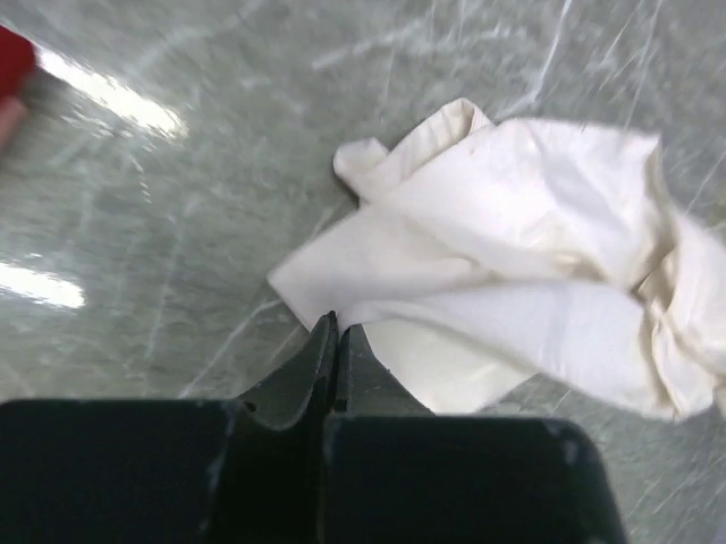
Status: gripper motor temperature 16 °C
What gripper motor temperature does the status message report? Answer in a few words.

16 °C

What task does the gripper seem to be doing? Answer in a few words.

Picking up or folding cloth

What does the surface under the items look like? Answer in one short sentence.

It is a shiny grey surface with pale, marble-like veins.

Is the surface at (344, 18) located more distant from the camera compared to the surface at (518, 59)?

no

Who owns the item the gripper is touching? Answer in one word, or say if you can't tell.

Unknown

Camera-to-cloth seen at (511, 261) range?

about 32.5 centimeters

